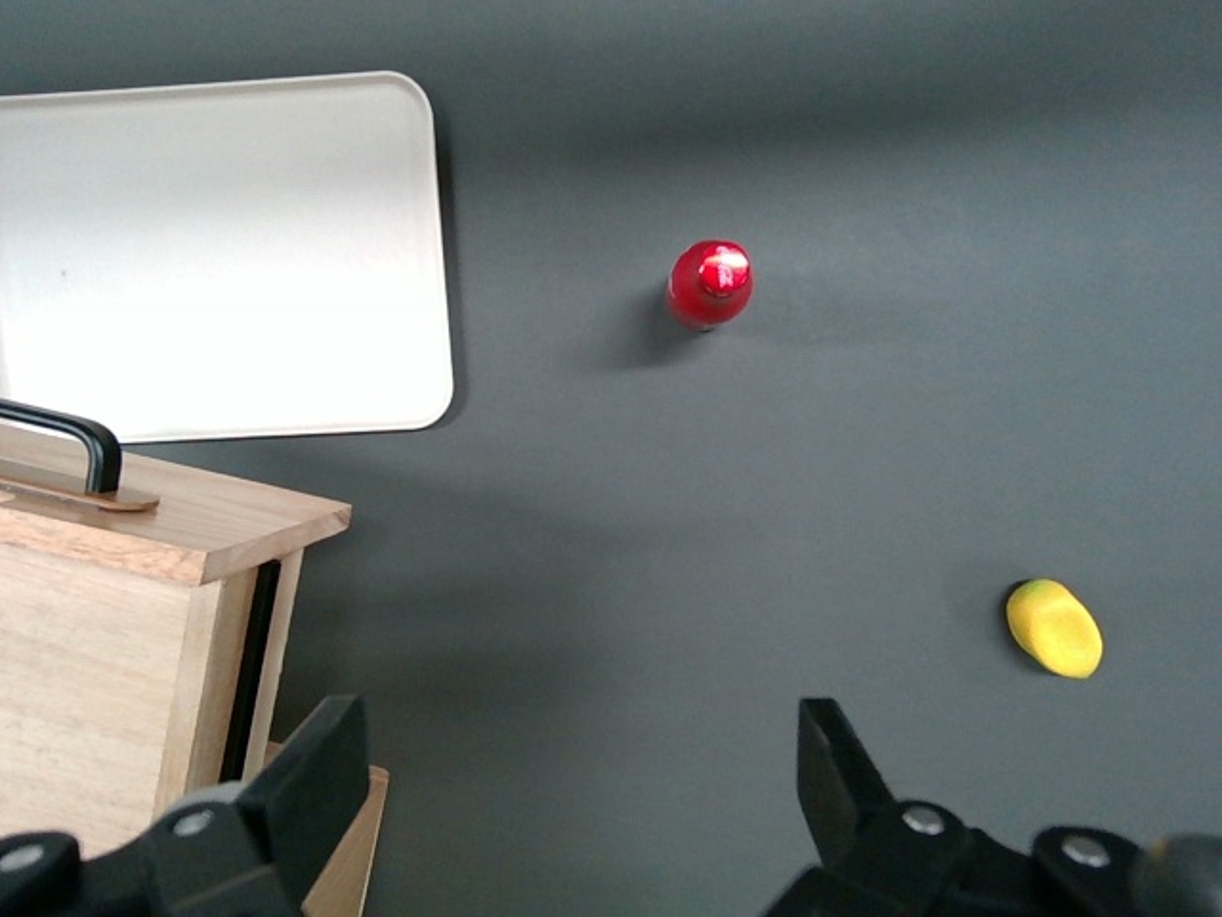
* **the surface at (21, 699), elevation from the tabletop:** 25.5 cm
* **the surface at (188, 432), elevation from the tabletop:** 0.0 cm
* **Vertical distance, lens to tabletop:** 58.5 cm
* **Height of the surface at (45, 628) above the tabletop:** 25.4 cm
